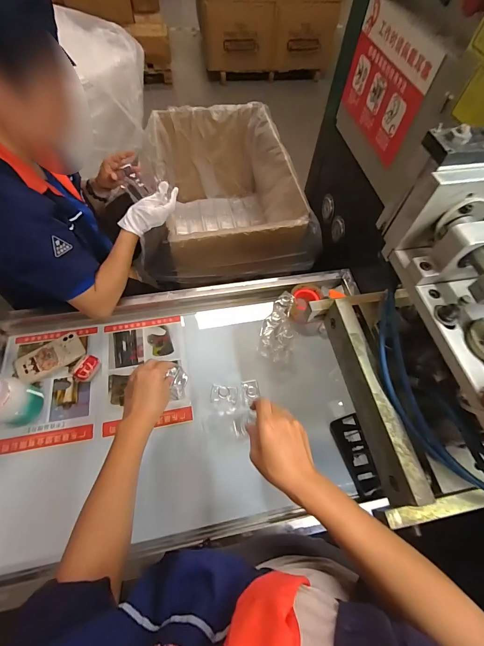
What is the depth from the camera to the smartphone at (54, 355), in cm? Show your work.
Edges: (16, 376), (81, 342)
Actual size parallel to the image plane ~ 18.5 cm
Apparent size = sqrt((81 - 16)**2 + (376 - 342)**2) = 73 px
Focal length ~ 300 px
Distance = focal length * actual size / apparent size = 300 * 18.5 / 73 = 76.0 cm
